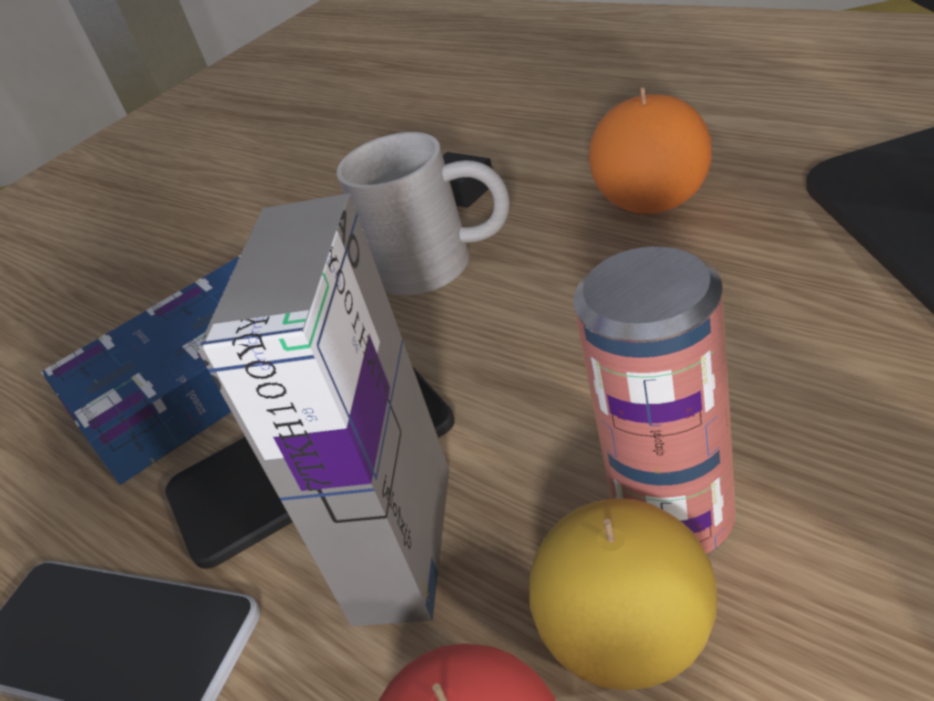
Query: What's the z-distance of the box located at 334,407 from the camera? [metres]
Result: 0.306 meters
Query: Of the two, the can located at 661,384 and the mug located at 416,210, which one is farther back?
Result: the mug
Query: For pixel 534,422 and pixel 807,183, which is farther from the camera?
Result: pixel 807,183
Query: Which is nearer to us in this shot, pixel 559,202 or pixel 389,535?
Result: pixel 389,535
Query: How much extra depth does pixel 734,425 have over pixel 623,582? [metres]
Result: 0.125 meters
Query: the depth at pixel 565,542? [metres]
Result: 0.328 meters
